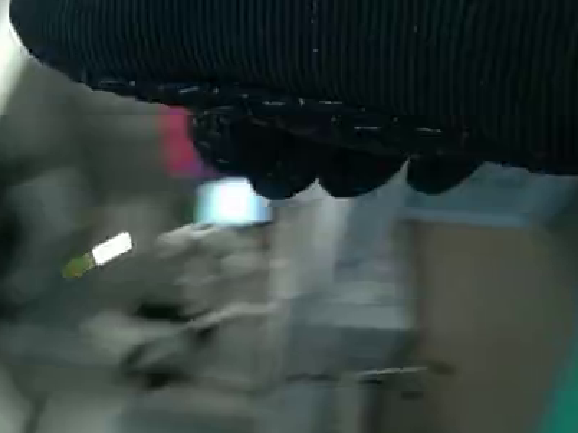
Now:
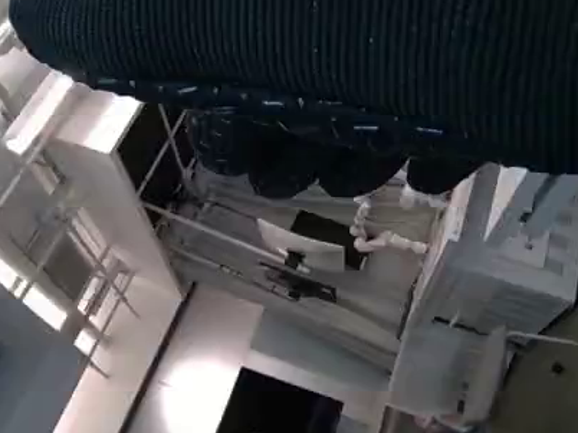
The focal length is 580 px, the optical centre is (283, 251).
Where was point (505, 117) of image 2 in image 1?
on the gripper
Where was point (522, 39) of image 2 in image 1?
on the gripper
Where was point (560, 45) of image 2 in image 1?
on the gripper
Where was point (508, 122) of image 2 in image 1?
on the gripper
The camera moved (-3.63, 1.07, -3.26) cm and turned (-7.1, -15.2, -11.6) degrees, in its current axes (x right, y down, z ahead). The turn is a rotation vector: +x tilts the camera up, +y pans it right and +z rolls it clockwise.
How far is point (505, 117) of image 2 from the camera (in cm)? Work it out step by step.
In image 1: it moves with the camera, so can't triangulate
Depth ≈ 7.0 cm
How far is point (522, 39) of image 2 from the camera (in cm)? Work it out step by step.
In image 1: it moves with the camera, so can't triangulate
Depth ≈ 6.6 cm
